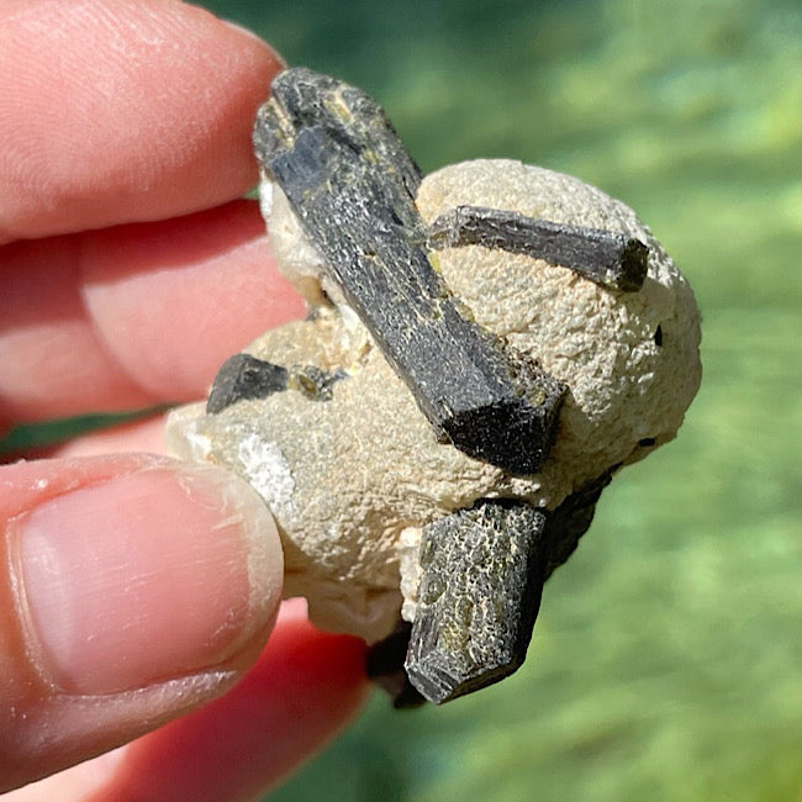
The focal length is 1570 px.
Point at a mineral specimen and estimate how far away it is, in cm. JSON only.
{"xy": [439, 385], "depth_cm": 8.9}
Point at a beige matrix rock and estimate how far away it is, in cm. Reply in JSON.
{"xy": [379, 427], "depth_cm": 9.3}
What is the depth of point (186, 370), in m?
0.13
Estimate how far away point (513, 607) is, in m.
0.09
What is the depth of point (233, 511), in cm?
9.5
